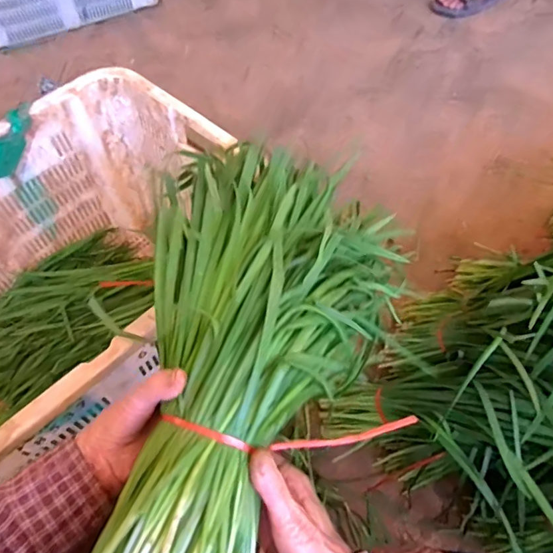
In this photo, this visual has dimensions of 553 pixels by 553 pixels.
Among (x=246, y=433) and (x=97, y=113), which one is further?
(x=97, y=113)

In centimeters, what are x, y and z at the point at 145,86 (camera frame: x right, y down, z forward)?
(-21.4, -30.7, 78.1)

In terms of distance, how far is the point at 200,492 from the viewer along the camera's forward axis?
290 mm

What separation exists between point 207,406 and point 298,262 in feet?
0.422

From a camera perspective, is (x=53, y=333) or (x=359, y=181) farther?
(x=359, y=181)

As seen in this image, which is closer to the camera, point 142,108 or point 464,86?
point 142,108

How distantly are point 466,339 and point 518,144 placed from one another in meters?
0.720

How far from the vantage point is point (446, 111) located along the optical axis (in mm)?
1264

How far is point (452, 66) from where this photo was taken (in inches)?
53.44

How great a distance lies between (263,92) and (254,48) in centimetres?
20.9

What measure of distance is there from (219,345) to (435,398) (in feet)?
1.412

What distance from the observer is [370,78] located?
134.4 centimetres

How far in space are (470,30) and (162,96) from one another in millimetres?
1081

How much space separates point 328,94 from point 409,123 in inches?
9.10

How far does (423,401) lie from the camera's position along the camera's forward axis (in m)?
0.673

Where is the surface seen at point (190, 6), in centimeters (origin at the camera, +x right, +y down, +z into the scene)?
(-28.0, -86.3, 155.9)

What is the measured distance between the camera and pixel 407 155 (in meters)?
1.184

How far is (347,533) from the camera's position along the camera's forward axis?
0.736m

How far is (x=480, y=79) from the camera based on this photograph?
51.98 inches

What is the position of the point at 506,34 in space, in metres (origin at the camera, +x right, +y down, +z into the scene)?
(0.649, -0.683, 1.419)

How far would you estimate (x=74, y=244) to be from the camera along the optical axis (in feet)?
3.070

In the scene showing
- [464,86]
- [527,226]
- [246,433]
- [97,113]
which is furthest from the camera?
[464,86]

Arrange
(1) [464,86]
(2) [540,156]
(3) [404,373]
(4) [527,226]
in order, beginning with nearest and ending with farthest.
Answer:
1. (3) [404,373]
2. (4) [527,226]
3. (2) [540,156]
4. (1) [464,86]
